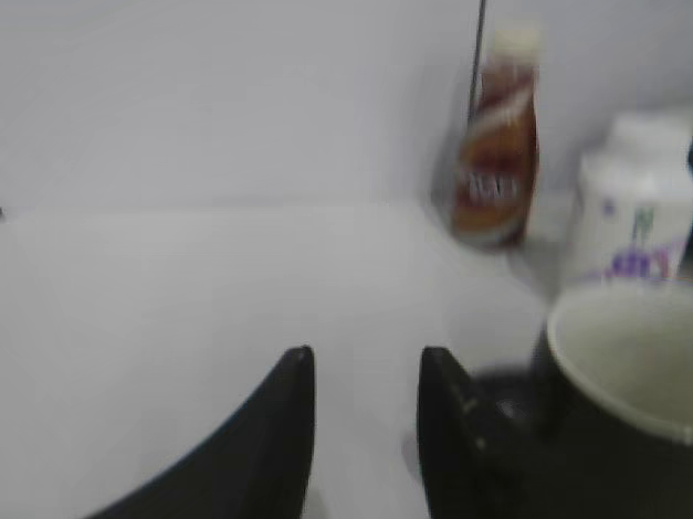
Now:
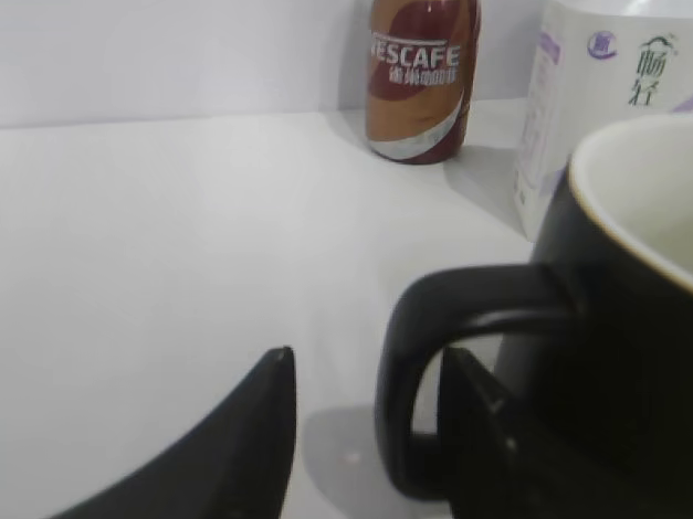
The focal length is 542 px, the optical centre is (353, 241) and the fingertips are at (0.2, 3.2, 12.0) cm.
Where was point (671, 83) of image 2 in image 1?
[657, 232]
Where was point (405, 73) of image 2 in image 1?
[480, 190]
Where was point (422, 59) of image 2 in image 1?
[493, 183]
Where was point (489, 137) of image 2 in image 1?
[546, 229]
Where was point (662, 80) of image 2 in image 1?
[651, 231]
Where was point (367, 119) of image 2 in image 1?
[452, 214]
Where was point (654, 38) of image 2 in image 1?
[644, 208]
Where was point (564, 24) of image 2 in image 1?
[587, 188]
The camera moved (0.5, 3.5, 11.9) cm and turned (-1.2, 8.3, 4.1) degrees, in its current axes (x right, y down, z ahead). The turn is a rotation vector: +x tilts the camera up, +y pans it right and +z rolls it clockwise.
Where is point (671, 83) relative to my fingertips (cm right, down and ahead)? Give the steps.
Same point in image 1: (657, 232)
Lens distortion: small
Without the rotation = (657, 232) rotated by (1.2, -8.3, -4.1) degrees = (560, 204)
Disparity in y = 204 - 83 = 121 px
Pixels from centre = 204 - 241 = -37 px
Depth = (focal length * move down - pixels from centre * move ahead) / disparity = (542 * 3.5 - (-37) * 11.9) / 121 = (1897 - (-440.3)) / 121 = 2337.3 / 121 = 19.3 cm
Right of the camera = (x - centre x) * depth / focal length = (671 - 353) * 19.3 / 542 = 11.3 cm
Down from the camera = (y - centre y) * depth / focal length = (83 - 241) * 19.3 / 542 = -5.6 cm
Offset = (right, down, depth) - fingertips = (11.3, -5.6, 19.3) - (0.2, 3.2, 12.0) = (11.1, -8.8, 7.3) cm
Between the fingers? no
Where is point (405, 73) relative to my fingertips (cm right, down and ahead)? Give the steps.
Same point in image 1: (480, 190)
Lens distortion: small
Without the rotation = (480, 190) rotated by (1.2, -8.3, -4.1) degrees = (395, 174)
Disparity in y = 174 - 73 = 101 px
Pixels from centre = 174 - 241 = -67 px
Depth = (focal length * move down - pixels from centre * move ahead) / disparity = (542 * 3.5 - (-67) * 11.9) / 101 = (1897 - (-797.3)) / 101 = 2694.3 / 101 = 26.7 cm
Right of the camera = (x - centre x) * depth / focal length = (405 - 353) * 26.7 / 542 = 2.6 cm
Down from the camera = (y - centre y) * depth / focal length = (73 - 241) * 26.7 / 542 = -8.3 cm
Offset = (right, down, depth) - fingertips = (2.6, -8.3, 26.7) - (0.2, 3.2, 12.0) = (2.4, -11.5, 14.7) cm
Between the fingers? no
